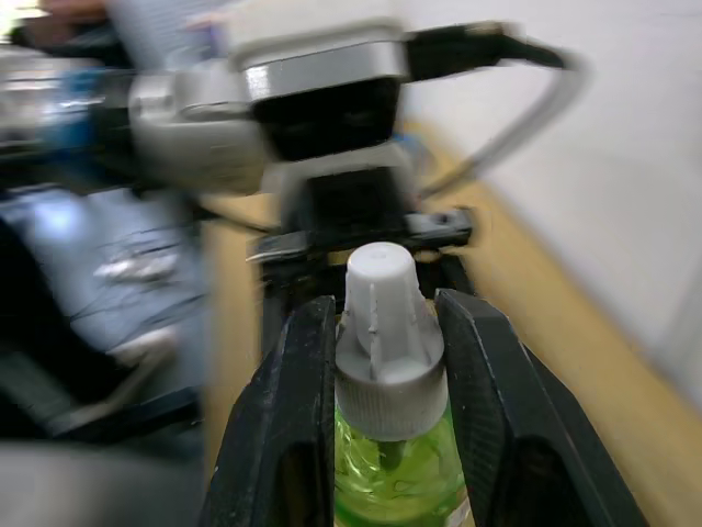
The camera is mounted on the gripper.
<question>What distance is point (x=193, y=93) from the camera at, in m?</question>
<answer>About 0.198 m</answer>
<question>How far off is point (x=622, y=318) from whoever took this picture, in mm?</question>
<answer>About 313 mm</answer>
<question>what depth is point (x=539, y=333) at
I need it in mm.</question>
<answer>About 307 mm</answer>
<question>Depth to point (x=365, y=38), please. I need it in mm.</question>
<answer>About 109 mm</answer>
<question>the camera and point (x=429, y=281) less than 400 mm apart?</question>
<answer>Yes</answer>
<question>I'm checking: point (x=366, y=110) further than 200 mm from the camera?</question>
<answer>No</answer>
